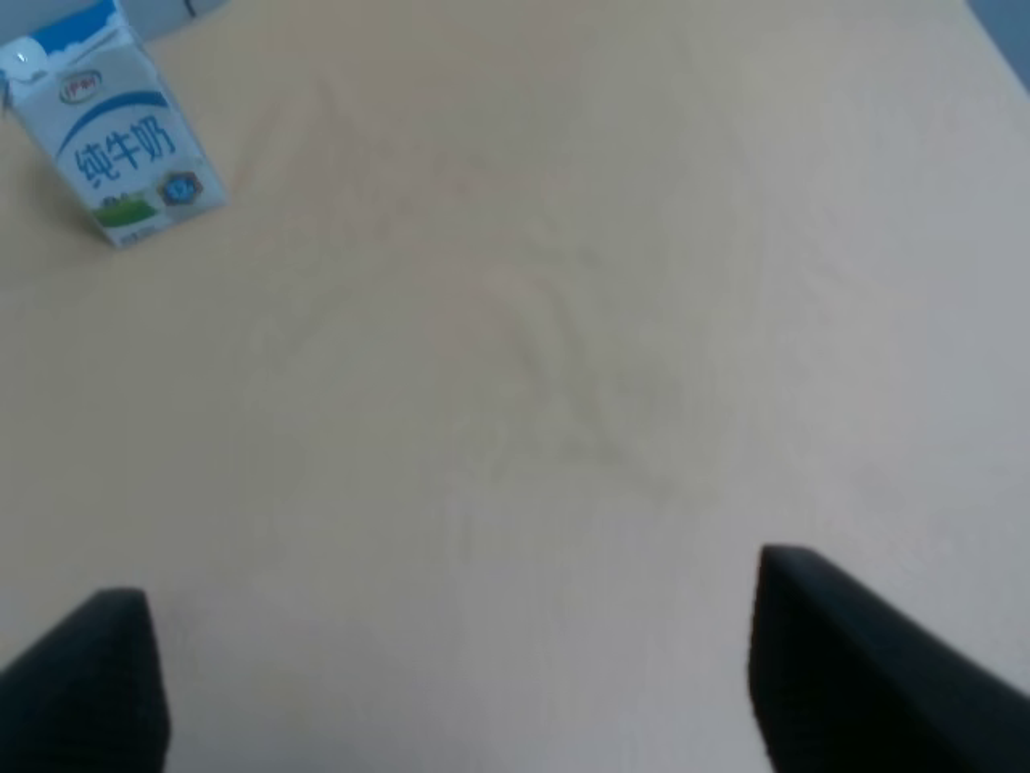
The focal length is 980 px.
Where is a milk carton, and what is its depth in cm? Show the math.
Location: (84, 87)
Endpoints: (52, 159), (169, 92)
Span in the image = √((169 - 52)² + (159 - 92)²) = 135 px
Actual span ≈ 6.2 cm
Depth = focal length × actual span / span in the image = 980 × 6.2 / 135 = 45.0 cm
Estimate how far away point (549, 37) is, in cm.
54.5
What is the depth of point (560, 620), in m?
0.385
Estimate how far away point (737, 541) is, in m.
0.392
